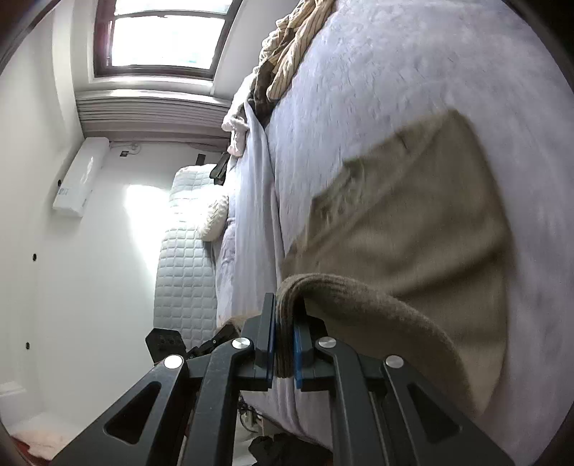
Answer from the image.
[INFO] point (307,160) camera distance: 19.0 in
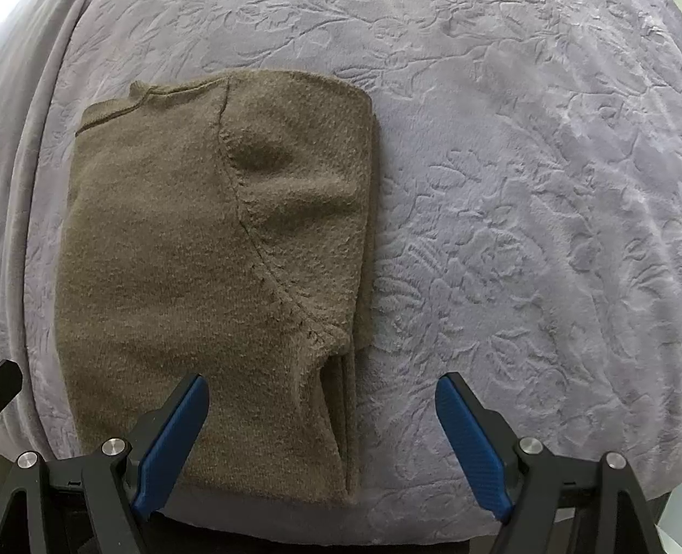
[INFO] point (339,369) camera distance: 6.4 in
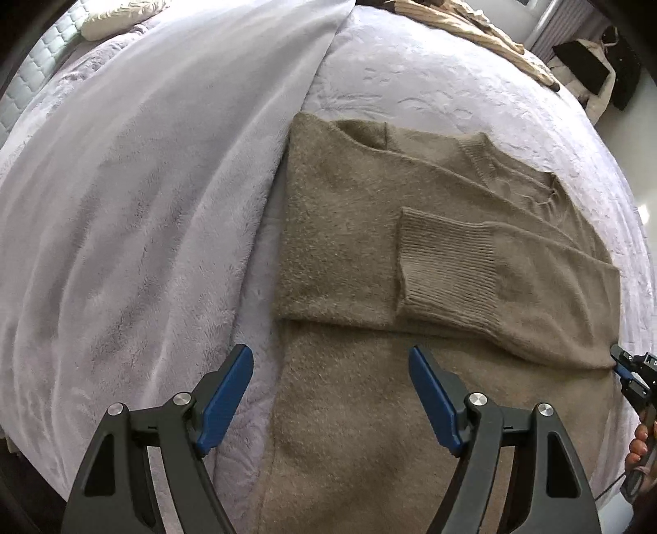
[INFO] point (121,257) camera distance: 5.0 in
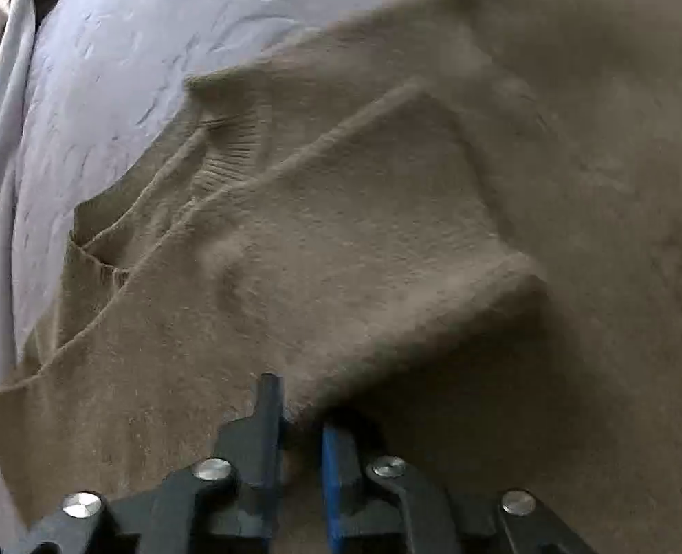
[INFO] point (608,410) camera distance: 3.1 in
